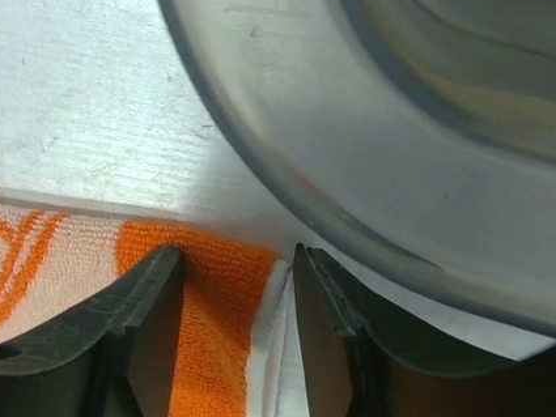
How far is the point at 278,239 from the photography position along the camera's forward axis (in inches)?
6.02

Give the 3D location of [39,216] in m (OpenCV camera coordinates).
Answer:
(-0.076, 0.003, 0.159)

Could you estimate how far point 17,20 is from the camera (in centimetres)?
13.5

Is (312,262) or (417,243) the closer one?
(312,262)

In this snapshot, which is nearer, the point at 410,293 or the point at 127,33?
the point at 127,33

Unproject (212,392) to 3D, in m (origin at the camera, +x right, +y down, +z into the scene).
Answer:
(-0.022, 0.062, 0.174)

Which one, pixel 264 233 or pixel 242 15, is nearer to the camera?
pixel 242 15

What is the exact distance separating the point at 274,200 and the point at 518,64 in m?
0.070

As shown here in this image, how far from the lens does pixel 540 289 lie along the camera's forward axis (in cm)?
14.8

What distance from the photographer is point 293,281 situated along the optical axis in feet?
0.515

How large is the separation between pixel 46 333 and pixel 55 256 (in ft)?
0.297

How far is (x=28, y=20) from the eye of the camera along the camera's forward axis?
13.4 centimetres

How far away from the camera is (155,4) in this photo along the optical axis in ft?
0.424

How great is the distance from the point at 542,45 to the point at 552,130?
0.069ft

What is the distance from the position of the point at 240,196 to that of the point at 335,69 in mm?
44

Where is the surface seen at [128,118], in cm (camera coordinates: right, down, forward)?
(-4.2, -2.6, 14.3)

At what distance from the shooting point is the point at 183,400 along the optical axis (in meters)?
0.176

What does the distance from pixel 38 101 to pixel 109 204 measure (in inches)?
1.44

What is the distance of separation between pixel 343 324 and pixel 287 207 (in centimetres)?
6.4

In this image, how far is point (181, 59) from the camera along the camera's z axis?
0.134 metres

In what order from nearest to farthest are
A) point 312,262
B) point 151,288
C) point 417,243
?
1. point 151,288
2. point 312,262
3. point 417,243

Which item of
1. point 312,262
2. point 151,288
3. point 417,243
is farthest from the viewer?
point 417,243

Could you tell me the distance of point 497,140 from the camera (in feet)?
0.437
